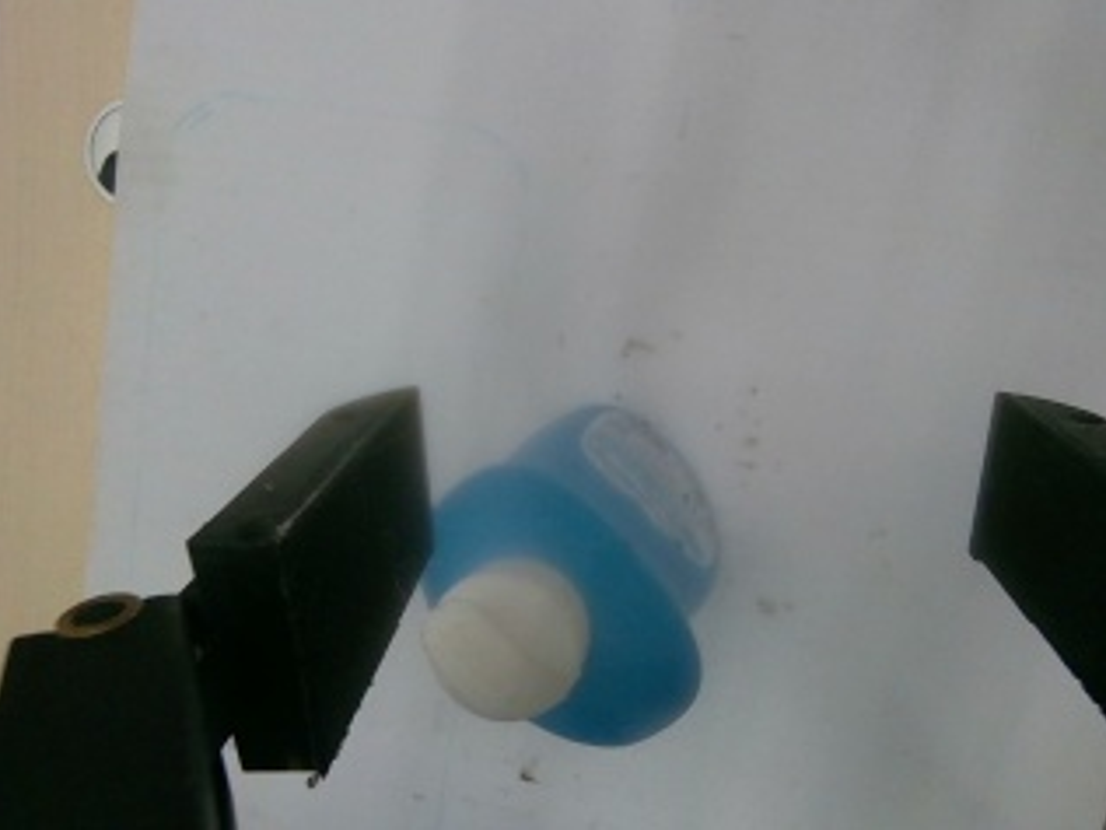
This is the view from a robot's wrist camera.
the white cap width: 1.3 inches.
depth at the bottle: 6.7 inches.
